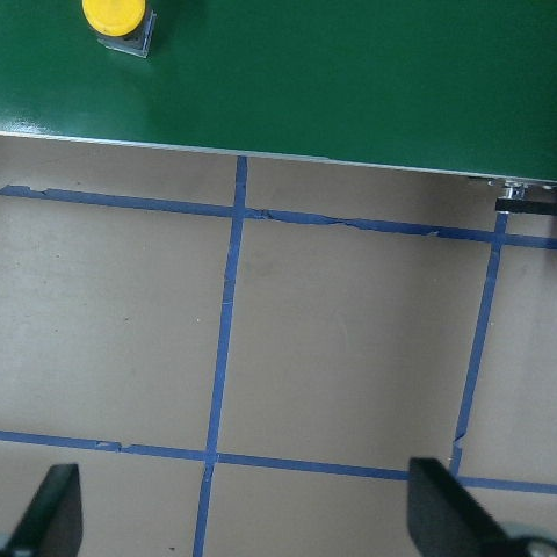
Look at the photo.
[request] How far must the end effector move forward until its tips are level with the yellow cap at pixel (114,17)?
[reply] Approximately 8.6 inches
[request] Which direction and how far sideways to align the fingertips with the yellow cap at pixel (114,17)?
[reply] 2.7 inches left
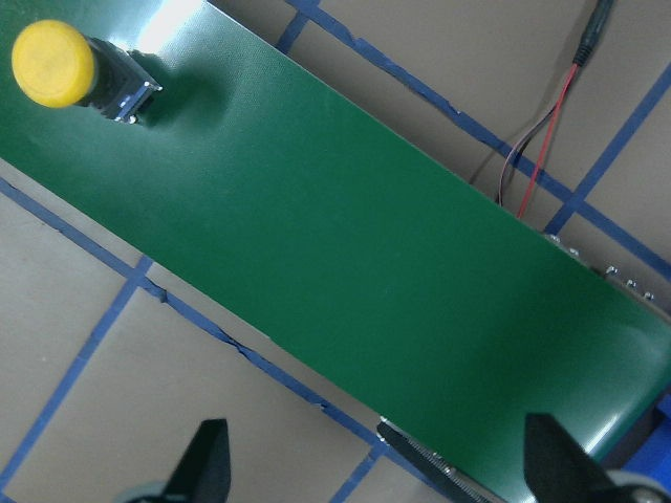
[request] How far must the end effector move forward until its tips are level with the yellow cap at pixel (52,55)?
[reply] Approximately 4.0 inches
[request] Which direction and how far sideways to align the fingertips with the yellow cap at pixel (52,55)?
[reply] 6.2 inches left
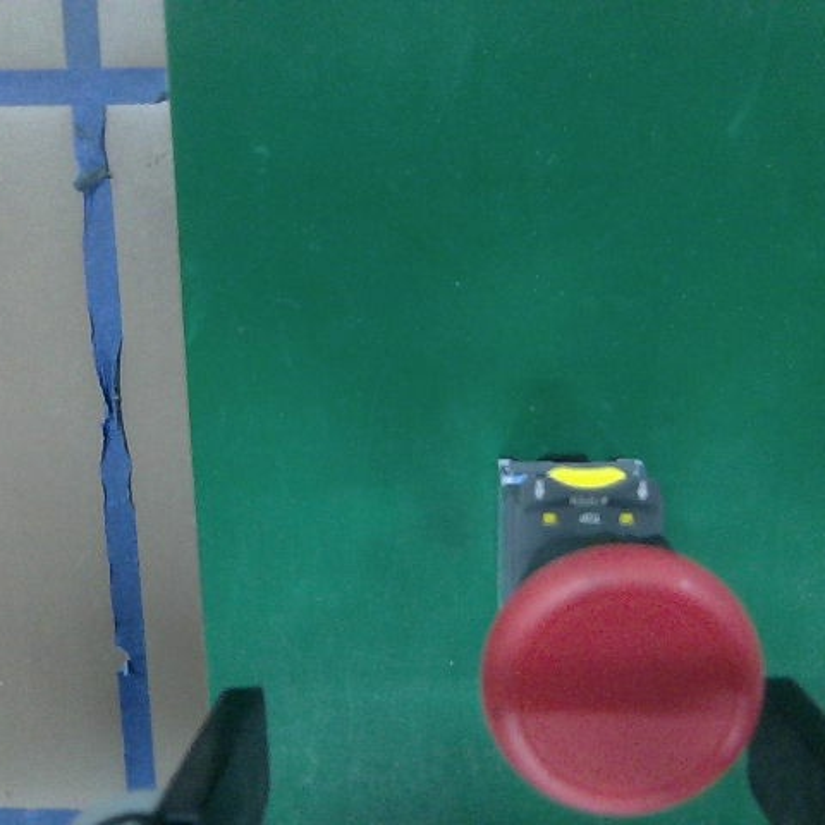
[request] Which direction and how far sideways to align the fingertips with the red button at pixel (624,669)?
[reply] 0.6 inches right
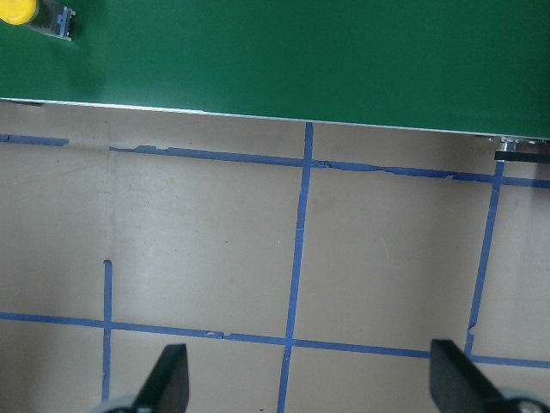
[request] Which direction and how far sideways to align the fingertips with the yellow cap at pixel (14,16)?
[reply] 9.6 inches left
